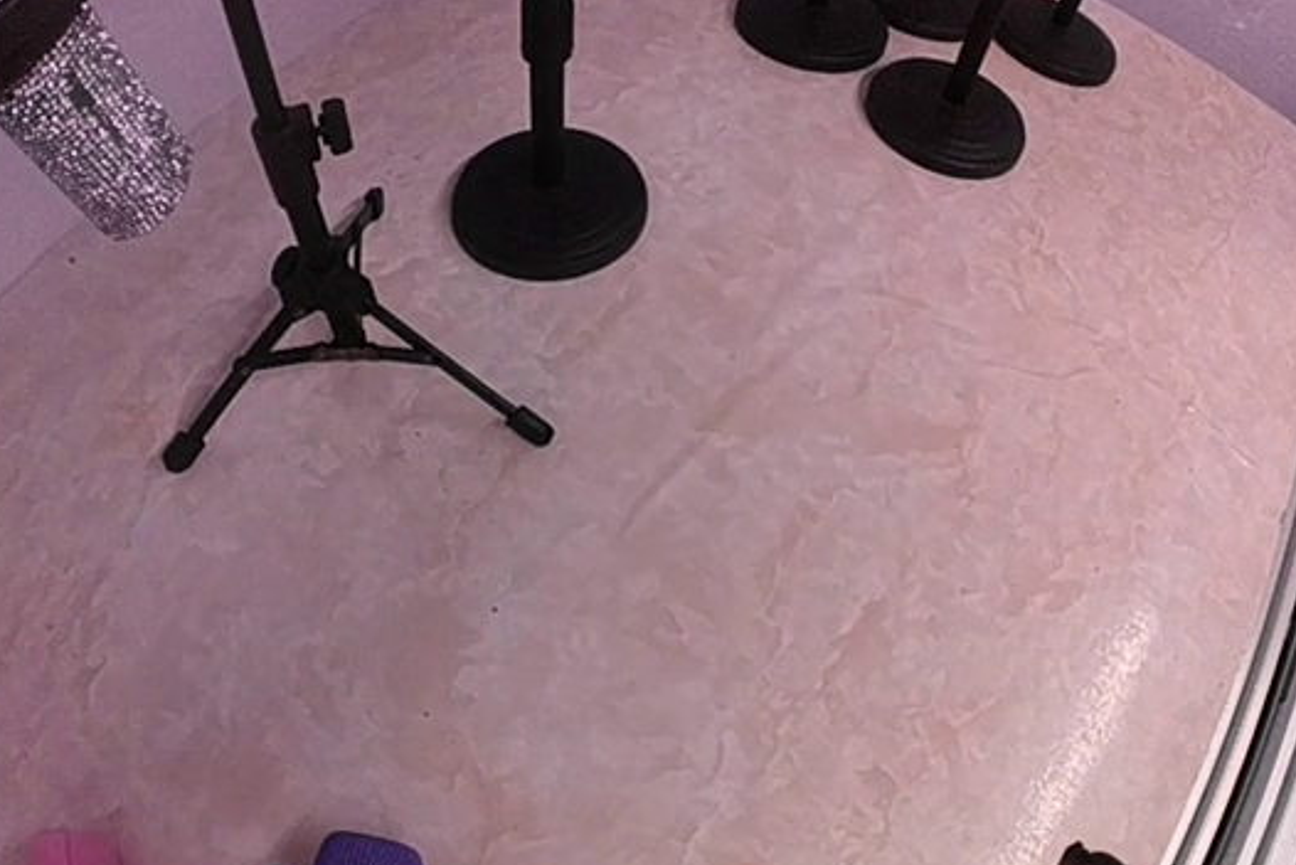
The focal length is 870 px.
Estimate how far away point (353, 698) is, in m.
0.345
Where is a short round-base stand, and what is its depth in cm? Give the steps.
Position in the image: (518, 227)
Edges: (452, 205), (646, 205)
Size in the image = 646 - 452 = 194 px
Physical size ≈ 10.8 cm
Distance from the camera = focal length × physical size / size in the image = 870 × 10.8 / 194 = 48.4 cm
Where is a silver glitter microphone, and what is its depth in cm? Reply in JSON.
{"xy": [80, 112], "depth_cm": 17.1}
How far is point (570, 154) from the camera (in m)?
0.468
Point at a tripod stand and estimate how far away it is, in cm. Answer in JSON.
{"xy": [316, 277], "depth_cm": 34.5}
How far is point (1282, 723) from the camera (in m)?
0.371
